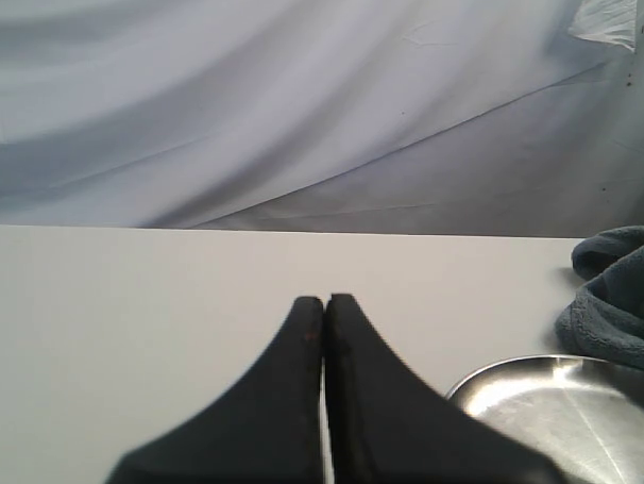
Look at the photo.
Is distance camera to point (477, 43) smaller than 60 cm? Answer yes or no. no
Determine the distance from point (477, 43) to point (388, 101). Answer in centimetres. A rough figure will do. 21 cm
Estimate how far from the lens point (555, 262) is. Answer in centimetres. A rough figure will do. 58 cm
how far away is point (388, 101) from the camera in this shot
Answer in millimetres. 1105 mm
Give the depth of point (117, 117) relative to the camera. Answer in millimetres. 1035 mm
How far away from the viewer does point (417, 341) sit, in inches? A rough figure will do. 18 in
